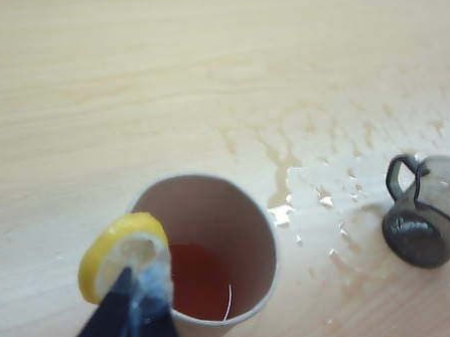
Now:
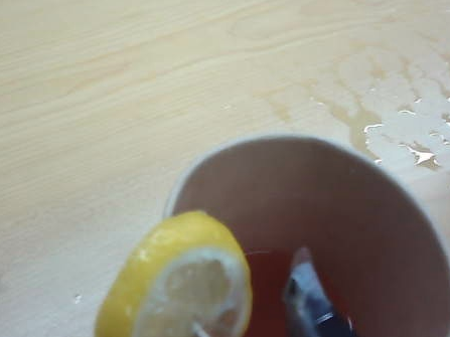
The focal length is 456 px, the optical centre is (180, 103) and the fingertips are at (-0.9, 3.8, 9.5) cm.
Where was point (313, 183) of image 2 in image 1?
[221, 207]
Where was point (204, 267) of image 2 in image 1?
[143, 242]
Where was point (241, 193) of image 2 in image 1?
[177, 205]
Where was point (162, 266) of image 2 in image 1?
[120, 237]
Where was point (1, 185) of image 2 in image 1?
[16, 167]
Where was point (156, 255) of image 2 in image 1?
[118, 231]
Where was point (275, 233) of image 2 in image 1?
[197, 233]
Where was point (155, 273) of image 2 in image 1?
[116, 240]
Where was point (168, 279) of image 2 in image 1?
[122, 245]
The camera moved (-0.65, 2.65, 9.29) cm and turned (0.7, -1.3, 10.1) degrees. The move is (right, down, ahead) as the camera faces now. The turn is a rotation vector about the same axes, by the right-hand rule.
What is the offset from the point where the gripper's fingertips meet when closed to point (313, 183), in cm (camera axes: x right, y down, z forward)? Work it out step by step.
In image 1: (221, 207)
Lens distortion: small
Without the rotation = (221, 207) rotated by (-0.7, 1.3, -10.1) degrees = (250, 203)
Parallax in x = 250 − 313 = -63 px
Pixels from centre = 250 − 180 = 70 px
Depth = (focal length × move right − pixels from centre × move ahead) / parallax = (456 × (-0.65) − 70 × 9.29) / (-63) = (-296.4 − 650.3) / (-63) = -946.7 / (-63) = 15.0 cm
Right of the camera = (x − centre x) × depth / focal length = (313 − 180) × 15.0 / 456 = 4.4 cm
Down from the camera = (y − centre y) × depth / focal length = (183 − 103) × 15.0 / 456 = 2.6 cm
Offset = (right, down, depth) − fingertips = (4.4, 2.6, 15.0) − (-0.9, 3.8, 9.5) = (5.3, -1.2, 5.5) cm
Between the fingers? no
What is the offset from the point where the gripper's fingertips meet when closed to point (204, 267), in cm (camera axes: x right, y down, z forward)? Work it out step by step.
In image 1: (143, 242)
Lens distortion: small, but the shift is too small to rely on once the turn is undone
Depth by eye ≈ 10.6 cm
Right of the camera = (x − centre x) × depth / focal length = (204 − 180) × 10.6 / 456 = 0.6 cm
Down from the camera = (y − centre y) × depth / focal length = (267 − 103) × 10.6 / 456 = 3.8 cm
Offset = (right, down, depth) − fingertips = (0.6, 3.8, 10.6) − (-0.9, 3.8, 9.5) = (1.5, 0.0, 1.1) cm
Between the fingers? maybe
